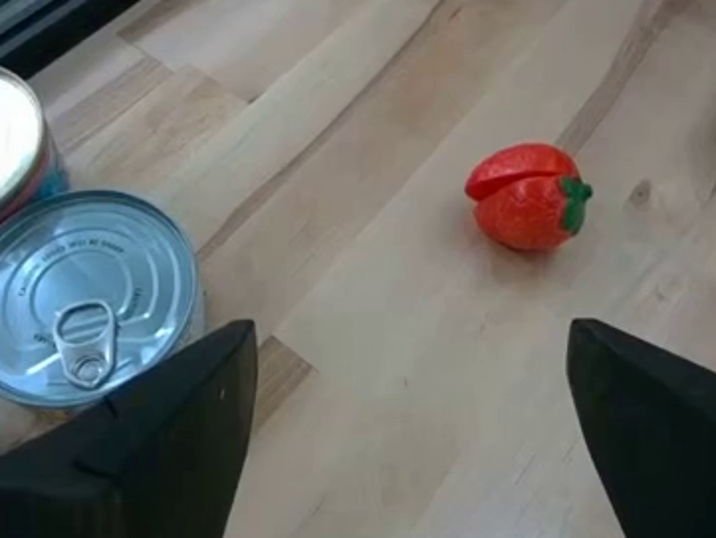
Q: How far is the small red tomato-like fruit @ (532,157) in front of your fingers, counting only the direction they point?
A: roughly 16.4 cm
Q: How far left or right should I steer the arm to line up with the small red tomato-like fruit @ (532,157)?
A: 6.1 cm to the right
